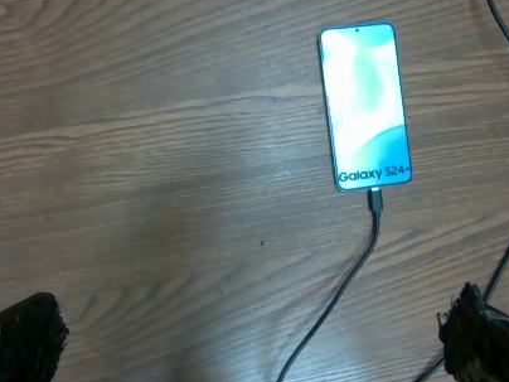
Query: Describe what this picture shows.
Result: A phone with its screen lit lies on a brown wood-grain surface with a black cable plugged into it, and dark gripper tips show at the lower left and lower right edges.
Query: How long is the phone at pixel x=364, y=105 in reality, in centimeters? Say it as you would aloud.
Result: sixteen centimetres
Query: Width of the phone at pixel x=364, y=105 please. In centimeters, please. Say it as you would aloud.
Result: eight centimetres
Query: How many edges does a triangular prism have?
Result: A triangular prism has nine edges.
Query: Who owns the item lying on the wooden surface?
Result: The photo can't tell.
